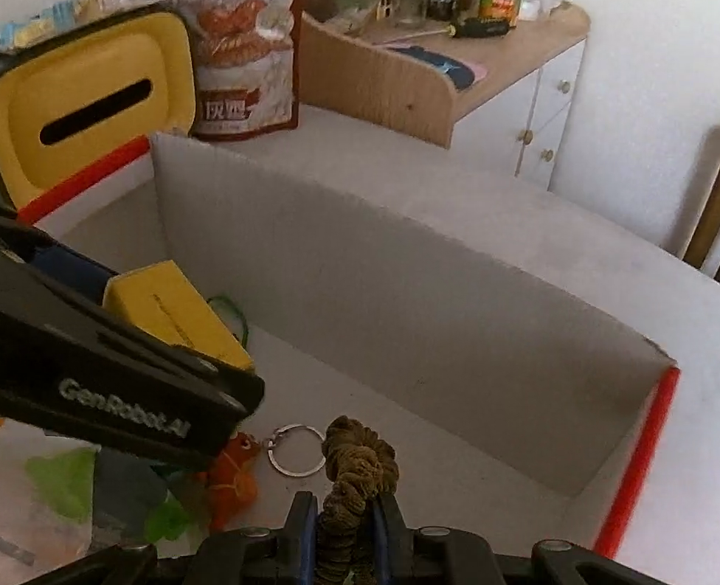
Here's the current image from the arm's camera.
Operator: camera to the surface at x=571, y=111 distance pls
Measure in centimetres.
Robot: Looks like 98.6 cm.
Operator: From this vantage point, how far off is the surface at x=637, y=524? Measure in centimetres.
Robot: The camera is 23.6 cm from the surface at x=637, y=524.
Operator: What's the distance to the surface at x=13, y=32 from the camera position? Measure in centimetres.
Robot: 30.2 cm from the camera.
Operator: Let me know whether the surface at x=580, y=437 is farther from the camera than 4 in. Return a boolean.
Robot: true
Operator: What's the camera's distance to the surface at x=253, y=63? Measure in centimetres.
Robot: The depth is 43.8 cm.
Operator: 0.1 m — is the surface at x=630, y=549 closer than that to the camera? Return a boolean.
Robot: false
